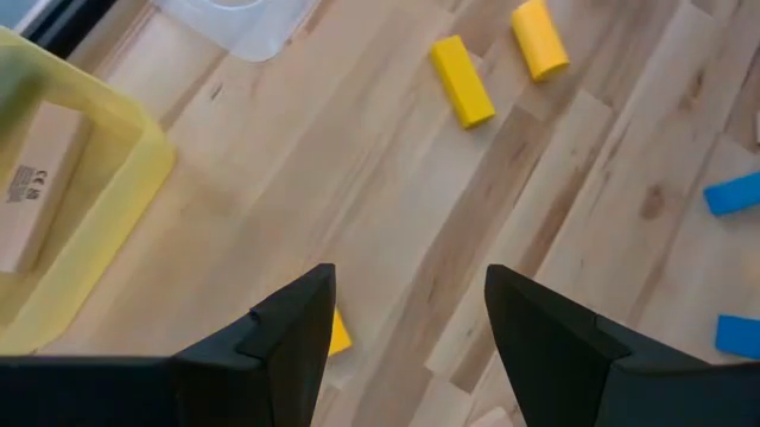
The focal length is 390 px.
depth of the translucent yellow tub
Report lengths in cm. 23 cm
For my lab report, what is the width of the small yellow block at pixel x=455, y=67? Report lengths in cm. 3 cm
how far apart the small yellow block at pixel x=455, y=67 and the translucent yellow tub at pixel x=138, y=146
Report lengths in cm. 24 cm
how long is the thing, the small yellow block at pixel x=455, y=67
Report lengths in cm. 8 cm
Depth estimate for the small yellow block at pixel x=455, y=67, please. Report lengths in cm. 32 cm
